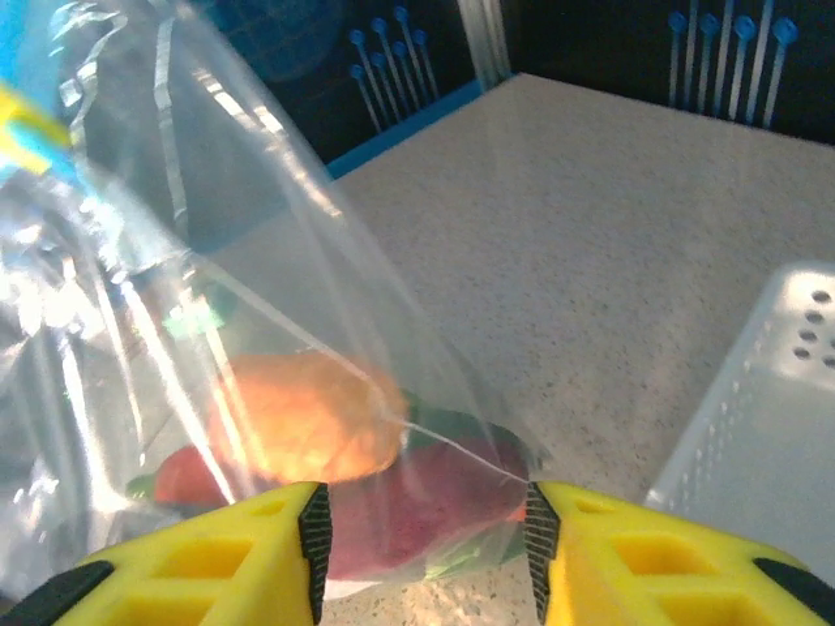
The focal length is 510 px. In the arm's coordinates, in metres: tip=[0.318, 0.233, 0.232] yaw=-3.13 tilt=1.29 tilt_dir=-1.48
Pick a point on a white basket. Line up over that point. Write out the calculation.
White basket: pixel (749, 472)
Spot straight below the gripper: below the picture
Offset right in the picture ≈ 0.129 m
Offset up in the picture ≈ 0.104 m
Picture right, in the arm's axes = (cos(yaw), sin(yaw)) = (cos(-3.13), sin(-3.13)) = (-1.000, -0.012)
Picture up, in the arm's axes = (-sin(yaw), cos(yaw)) = (0.012, -1.000)
Move = offset right × picture right + offset up × picture up = 0.129 × (-1.000, -0.012) + 0.104 × (0.012, -1.000) = (-0.128, -0.106) m
Goal = tip + move = (0.318, 0.233) + (-0.128, -0.106) = (0.190, 0.127) m
Distance to move = √((-0.128)² + (-0.106)²) = 0.166 m
Already lined up (within 0.02 m)? 0.166 ≥ 0.02, so no
